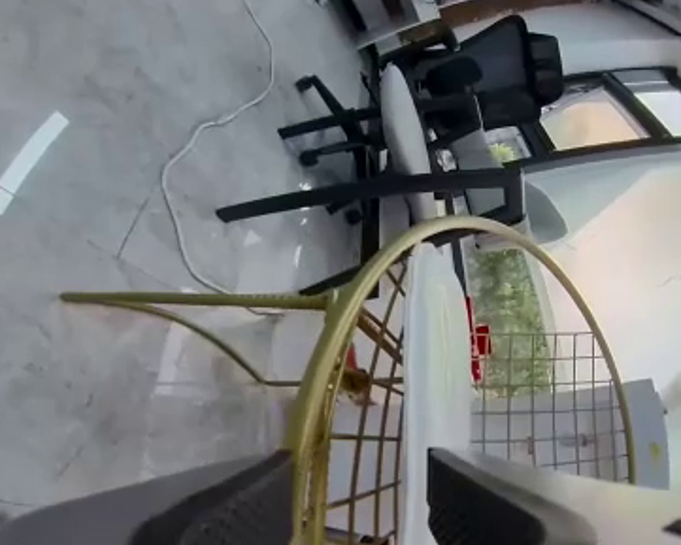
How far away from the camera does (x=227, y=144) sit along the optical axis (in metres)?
0.725

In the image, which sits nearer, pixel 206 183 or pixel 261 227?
pixel 206 183

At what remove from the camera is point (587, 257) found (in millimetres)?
1116

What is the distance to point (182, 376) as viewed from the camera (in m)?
0.504

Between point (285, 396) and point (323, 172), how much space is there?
85.1cm

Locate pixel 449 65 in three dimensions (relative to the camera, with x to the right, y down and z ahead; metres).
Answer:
(0.463, -0.934, 1.084)

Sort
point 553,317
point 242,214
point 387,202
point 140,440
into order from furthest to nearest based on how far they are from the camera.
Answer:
point 387,202
point 553,317
point 242,214
point 140,440

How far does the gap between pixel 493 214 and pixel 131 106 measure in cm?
78.8

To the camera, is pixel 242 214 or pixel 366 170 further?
pixel 366 170

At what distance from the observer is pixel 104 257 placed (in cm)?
42.7

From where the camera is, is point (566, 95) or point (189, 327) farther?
point (566, 95)

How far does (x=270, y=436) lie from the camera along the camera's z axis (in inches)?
24.54

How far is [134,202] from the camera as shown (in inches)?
19.40

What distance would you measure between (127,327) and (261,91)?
84.2 cm

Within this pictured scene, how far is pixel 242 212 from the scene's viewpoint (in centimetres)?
64.2

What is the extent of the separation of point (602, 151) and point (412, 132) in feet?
5.051

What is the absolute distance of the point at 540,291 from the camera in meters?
1.176

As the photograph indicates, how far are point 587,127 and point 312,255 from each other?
7.086 feet

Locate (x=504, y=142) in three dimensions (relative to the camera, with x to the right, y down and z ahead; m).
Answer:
(1.134, -0.949, 1.766)

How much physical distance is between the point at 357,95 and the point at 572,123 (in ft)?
5.119

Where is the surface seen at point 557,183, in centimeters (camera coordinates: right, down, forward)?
(125.4, -55.6, 139.4)

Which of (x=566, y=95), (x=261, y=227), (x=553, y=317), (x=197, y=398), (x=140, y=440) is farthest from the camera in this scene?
(x=566, y=95)

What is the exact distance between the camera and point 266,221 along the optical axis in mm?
811
